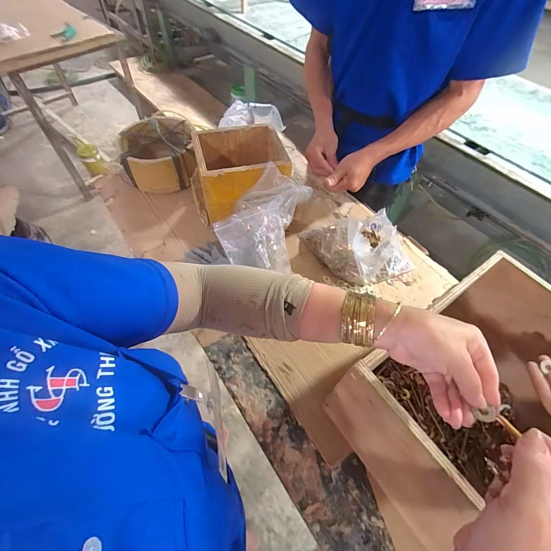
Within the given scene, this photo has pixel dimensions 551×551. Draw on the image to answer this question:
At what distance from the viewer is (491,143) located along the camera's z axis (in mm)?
1375

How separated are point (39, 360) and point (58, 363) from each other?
10mm

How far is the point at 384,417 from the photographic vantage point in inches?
14.35

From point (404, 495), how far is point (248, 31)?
2653 millimetres

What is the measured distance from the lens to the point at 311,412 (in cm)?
55.3

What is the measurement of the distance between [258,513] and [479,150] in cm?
174.4

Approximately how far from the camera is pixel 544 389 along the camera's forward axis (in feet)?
1.213

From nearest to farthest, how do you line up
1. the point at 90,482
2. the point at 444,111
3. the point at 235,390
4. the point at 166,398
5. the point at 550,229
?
the point at 90,482 < the point at 166,398 < the point at 235,390 < the point at 444,111 < the point at 550,229

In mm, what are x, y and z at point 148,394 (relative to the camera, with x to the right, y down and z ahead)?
(-99, 92, 233)

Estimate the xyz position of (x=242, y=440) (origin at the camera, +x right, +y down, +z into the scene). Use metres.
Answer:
(-0.133, 0.664, 1.211)

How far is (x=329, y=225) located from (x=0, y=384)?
693mm

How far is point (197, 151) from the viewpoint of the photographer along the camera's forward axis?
0.687m

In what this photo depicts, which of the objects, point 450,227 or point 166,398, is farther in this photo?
point 450,227

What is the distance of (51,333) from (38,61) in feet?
6.074

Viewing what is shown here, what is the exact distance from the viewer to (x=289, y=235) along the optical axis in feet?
2.674

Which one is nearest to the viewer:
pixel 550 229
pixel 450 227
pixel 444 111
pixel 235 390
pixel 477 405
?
pixel 477 405

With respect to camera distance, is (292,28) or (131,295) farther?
(292,28)

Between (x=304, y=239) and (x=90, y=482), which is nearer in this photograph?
(x=90, y=482)

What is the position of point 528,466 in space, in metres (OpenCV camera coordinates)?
(0.168, 0.126, 0.200)

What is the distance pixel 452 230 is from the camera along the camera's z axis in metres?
1.864

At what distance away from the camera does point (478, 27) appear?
1.904 ft

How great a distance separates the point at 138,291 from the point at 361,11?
0.819m

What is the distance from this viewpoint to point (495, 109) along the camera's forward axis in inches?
63.96
